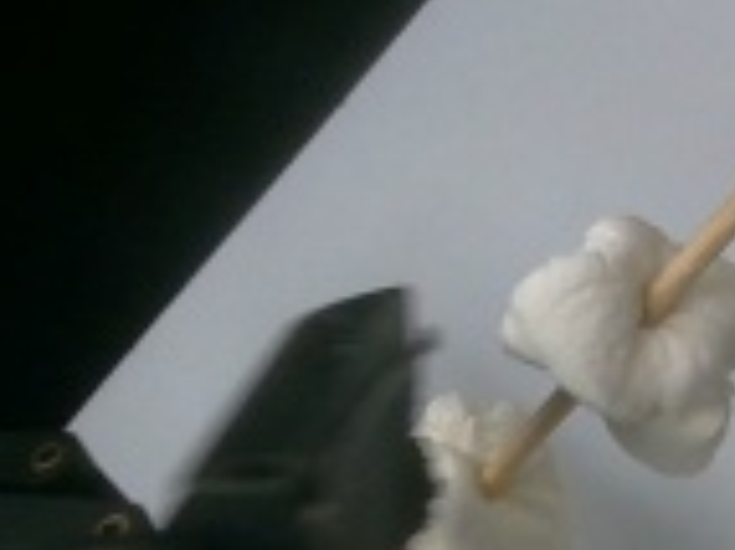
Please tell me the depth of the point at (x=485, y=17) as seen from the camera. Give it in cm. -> About 41.3 cm.
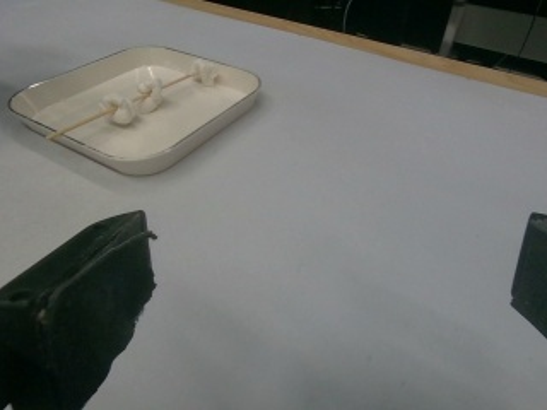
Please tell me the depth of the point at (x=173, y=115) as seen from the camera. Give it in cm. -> About 30.2 cm.
